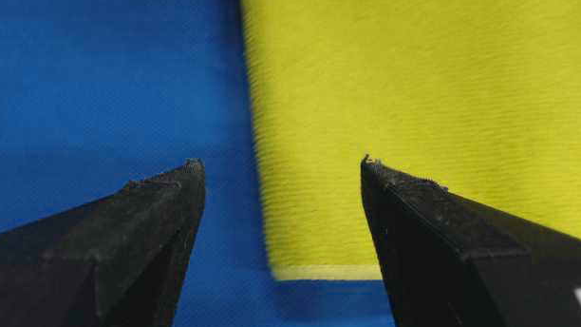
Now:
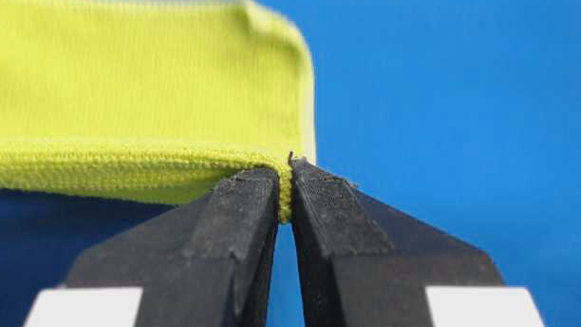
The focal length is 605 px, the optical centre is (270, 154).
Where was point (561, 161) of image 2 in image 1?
out of view
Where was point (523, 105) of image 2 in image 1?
out of view
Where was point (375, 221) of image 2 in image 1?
on the gripper
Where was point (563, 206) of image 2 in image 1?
out of view
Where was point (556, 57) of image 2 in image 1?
out of view
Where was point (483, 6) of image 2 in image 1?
out of view
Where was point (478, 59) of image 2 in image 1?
out of view
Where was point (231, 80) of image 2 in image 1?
out of view
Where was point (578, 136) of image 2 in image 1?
out of view
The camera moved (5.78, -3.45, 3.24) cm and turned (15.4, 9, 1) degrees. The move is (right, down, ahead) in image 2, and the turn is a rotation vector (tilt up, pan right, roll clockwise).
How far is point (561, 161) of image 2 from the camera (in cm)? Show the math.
In image 1: out of view, so can't triangulate
Depth by eye ≈ 25.2 cm
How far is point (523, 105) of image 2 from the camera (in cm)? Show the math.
In image 1: out of view, so can't triangulate
Depth by eye ≈ 26.1 cm
